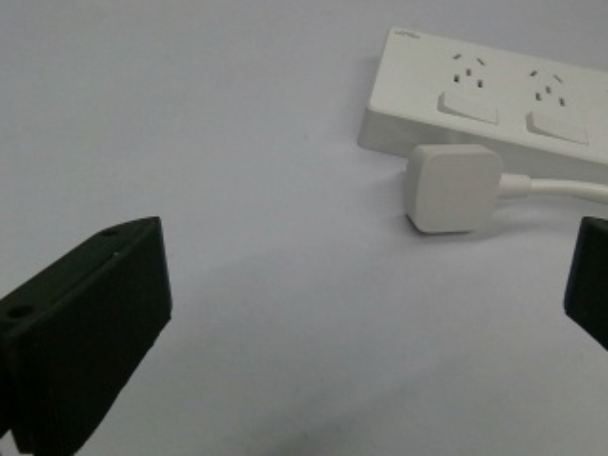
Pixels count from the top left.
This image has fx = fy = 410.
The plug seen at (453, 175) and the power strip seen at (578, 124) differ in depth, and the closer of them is the plug.
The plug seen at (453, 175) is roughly 0.039 m across.
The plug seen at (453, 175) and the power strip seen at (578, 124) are 0.089 m apart.
